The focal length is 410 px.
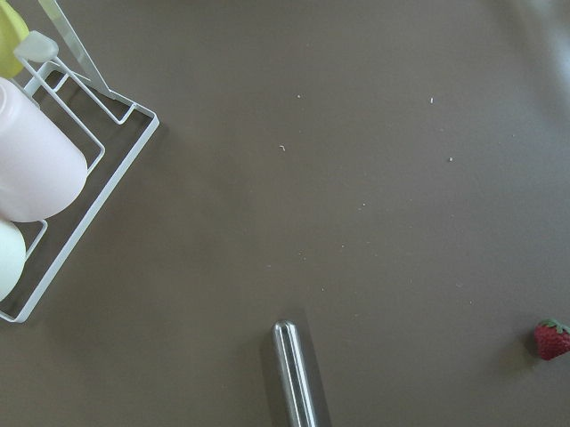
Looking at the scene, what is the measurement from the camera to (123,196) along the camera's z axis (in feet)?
1.313

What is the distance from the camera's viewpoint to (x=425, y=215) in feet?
1.367

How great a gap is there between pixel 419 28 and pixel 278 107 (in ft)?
0.651

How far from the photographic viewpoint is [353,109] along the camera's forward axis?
1.461 ft

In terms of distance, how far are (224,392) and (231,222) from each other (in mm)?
152

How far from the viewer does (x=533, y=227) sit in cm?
42.2

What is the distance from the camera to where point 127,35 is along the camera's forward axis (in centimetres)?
45.2

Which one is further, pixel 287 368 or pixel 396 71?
pixel 396 71

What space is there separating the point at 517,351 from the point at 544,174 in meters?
0.189

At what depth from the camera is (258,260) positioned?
391 mm

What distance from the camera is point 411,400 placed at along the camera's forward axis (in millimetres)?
365

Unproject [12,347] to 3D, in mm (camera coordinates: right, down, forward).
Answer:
(-235, 114, 355)

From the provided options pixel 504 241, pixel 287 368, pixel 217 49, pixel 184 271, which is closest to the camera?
pixel 287 368

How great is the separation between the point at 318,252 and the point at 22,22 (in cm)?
32.3

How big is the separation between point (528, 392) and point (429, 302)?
11.6 cm

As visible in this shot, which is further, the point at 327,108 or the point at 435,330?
the point at 327,108

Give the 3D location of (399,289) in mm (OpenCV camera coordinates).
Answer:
(108, 70, 393)

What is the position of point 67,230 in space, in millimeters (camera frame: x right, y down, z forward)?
(-203, 14, 385)

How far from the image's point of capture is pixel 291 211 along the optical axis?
40.8 cm

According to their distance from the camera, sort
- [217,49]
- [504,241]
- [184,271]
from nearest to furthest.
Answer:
[184,271]
[504,241]
[217,49]

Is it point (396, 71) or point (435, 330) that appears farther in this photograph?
point (396, 71)

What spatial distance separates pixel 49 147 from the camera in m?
0.277

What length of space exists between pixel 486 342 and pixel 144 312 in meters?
0.315
